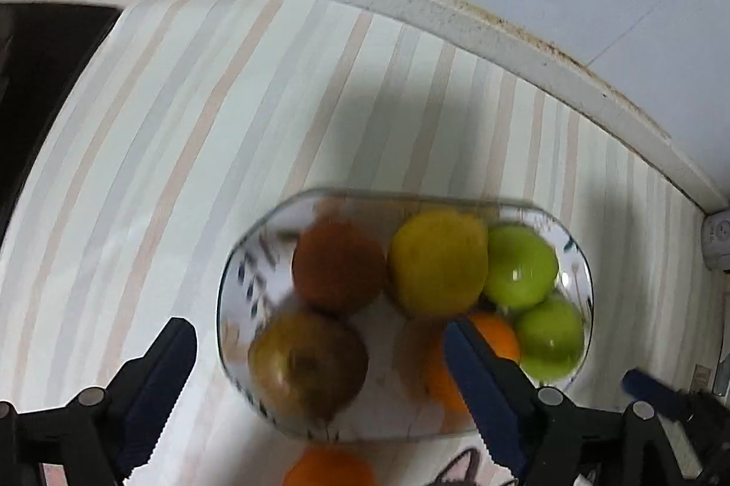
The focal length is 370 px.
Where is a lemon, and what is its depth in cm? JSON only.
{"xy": [439, 250], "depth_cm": 18.6}
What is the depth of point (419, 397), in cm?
22.0
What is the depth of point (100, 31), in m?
0.270
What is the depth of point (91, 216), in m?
0.240
